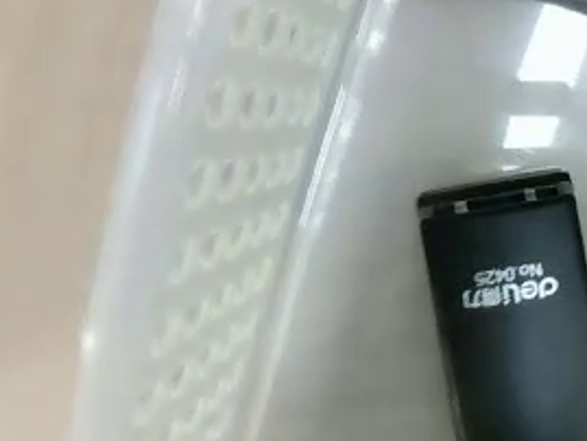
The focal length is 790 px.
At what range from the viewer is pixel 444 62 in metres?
0.165

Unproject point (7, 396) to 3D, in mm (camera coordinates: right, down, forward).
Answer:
(-79, 45, 203)

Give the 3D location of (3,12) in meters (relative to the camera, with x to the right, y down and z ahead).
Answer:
(-0.075, -0.053, 0.188)

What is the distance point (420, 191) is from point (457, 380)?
0.142 feet

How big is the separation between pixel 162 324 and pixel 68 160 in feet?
0.261

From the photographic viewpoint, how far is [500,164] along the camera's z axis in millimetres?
165

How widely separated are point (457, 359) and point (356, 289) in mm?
34

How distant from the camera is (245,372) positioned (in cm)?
17.8

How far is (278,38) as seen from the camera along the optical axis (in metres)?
0.128

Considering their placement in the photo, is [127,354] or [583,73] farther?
[583,73]

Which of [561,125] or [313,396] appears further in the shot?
[313,396]

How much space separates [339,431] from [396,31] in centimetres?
9.3

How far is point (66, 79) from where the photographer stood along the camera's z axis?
186 millimetres

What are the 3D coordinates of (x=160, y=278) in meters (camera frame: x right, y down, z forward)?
(-0.020, 0.008, 0.119)

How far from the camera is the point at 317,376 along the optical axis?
181 mm

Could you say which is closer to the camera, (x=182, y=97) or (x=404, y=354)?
(x=182, y=97)

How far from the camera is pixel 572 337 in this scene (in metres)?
0.144

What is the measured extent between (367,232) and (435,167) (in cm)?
2.1

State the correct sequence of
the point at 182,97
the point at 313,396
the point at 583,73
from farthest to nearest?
the point at 313,396, the point at 583,73, the point at 182,97

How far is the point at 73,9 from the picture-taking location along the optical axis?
18.3 centimetres

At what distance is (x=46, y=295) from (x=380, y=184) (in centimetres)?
9.0

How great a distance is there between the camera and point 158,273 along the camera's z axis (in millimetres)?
117

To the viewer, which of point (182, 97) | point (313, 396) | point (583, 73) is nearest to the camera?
point (182, 97)
